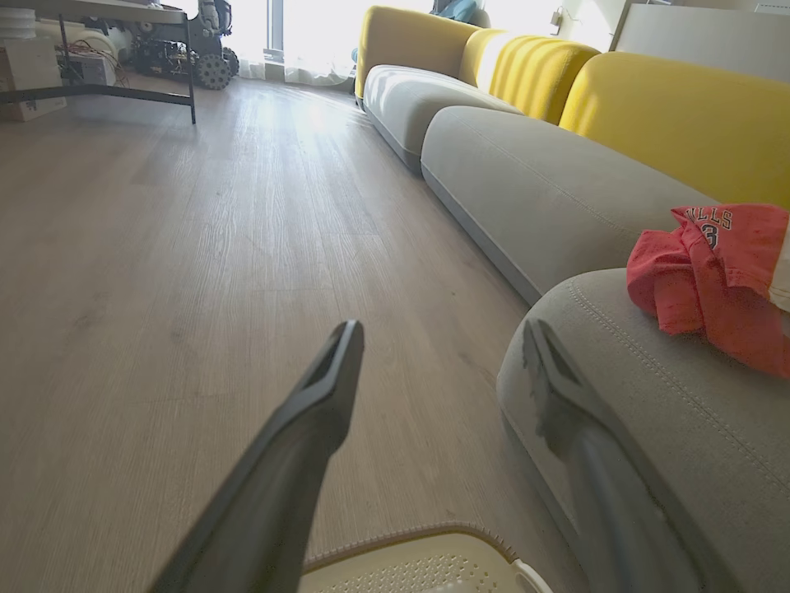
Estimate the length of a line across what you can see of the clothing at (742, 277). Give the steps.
Actual size ≈ 15.4 cm
Edge pixels: (714, 345), (772, 205)
Apparent size = √((772 − 714)² + (345 − 205)²) = 152 px
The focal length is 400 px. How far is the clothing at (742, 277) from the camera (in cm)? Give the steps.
Depth = focal length × actual size ÷ apparent size = 400 × 15.4 ÷ 152 = 40.5 cm
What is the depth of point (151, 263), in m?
0.960
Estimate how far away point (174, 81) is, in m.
2.700
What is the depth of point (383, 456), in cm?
64.4
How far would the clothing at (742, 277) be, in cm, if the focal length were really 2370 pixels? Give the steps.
Depth = focal length × actual size ÷ apparent size = 2370 × 15.4 ÷ 152 = 240.1 cm
